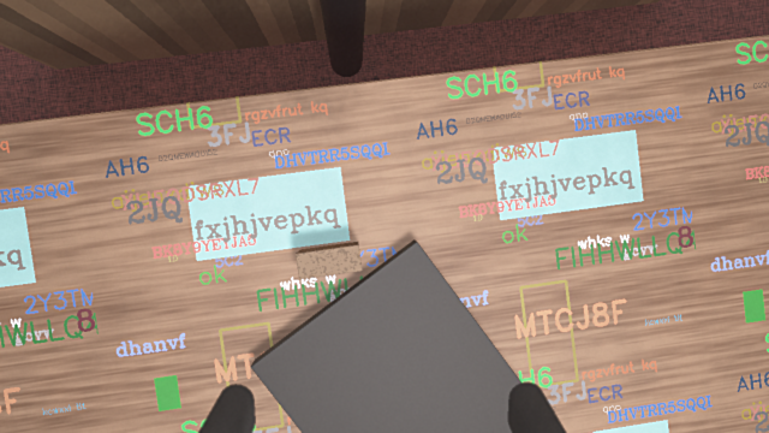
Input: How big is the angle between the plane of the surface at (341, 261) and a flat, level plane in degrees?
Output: roughly 0 deg
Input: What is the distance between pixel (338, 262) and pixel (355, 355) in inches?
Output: roughly 3.9 inches
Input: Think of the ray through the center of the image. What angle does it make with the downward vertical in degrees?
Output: roughly 4 deg
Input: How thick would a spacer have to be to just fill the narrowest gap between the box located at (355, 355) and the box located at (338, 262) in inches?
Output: roughly 0.5 inches
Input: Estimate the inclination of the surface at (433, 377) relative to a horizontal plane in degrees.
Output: roughly 0 deg
